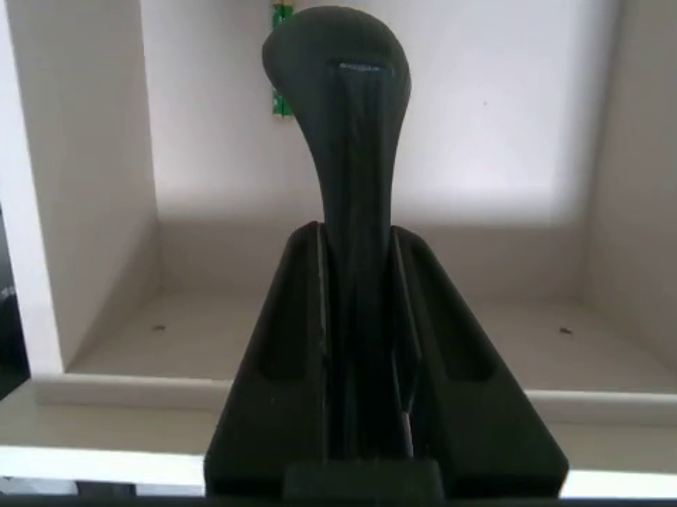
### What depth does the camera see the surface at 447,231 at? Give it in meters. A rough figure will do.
Around 0.37 m

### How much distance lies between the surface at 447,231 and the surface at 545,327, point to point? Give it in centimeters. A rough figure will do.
Around 10 cm

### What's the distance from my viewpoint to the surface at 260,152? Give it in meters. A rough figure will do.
Around 0.35 m

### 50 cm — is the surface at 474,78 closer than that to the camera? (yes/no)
Yes

